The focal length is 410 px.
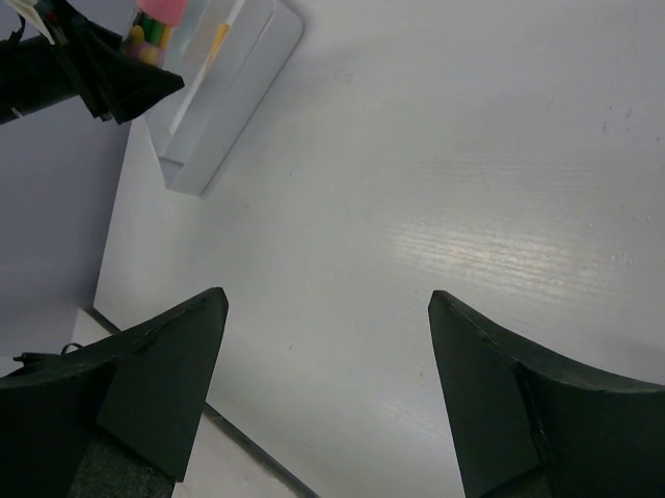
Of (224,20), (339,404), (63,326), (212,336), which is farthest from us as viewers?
(63,326)

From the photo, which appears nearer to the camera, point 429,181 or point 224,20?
point 429,181

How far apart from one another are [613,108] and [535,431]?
0.249 meters

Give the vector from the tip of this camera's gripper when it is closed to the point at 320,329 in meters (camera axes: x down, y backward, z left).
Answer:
(0.058, -0.227, 0.014)

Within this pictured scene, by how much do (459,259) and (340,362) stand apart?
5.49 inches

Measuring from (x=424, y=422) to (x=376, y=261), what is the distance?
0.129 meters

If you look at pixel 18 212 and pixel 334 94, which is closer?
pixel 334 94

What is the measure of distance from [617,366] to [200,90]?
1.729ft

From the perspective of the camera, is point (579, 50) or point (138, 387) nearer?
point (138, 387)

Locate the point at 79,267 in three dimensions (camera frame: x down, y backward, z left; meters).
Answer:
(0.041, -0.779, 0.506)

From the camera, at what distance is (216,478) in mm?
440

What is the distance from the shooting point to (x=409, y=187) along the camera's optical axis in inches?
13.12

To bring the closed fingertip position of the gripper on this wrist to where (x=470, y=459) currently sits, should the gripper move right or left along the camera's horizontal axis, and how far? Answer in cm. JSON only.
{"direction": "right", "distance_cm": 3.8}

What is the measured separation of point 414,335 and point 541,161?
153 millimetres

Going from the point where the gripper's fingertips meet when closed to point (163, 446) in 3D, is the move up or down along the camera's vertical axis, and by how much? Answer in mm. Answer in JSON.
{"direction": "down", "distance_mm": 31}

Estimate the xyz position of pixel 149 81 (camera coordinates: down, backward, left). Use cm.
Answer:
(-17.1, -41.9, 20.0)

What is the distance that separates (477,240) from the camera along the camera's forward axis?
28.9 centimetres

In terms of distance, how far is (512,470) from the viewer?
76mm

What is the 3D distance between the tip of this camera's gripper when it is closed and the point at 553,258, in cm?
17.5

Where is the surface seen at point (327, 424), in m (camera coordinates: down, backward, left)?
(0.156, -0.354, 0.012)

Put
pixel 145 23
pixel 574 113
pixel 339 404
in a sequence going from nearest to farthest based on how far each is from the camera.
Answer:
pixel 574 113 < pixel 339 404 < pixel 145 23

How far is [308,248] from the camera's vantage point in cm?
40.3

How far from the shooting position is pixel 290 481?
372 mm

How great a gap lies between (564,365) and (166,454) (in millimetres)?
96

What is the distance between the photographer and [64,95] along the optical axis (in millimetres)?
388

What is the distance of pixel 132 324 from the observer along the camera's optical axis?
2.106 ft

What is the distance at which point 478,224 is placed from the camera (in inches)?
11.42
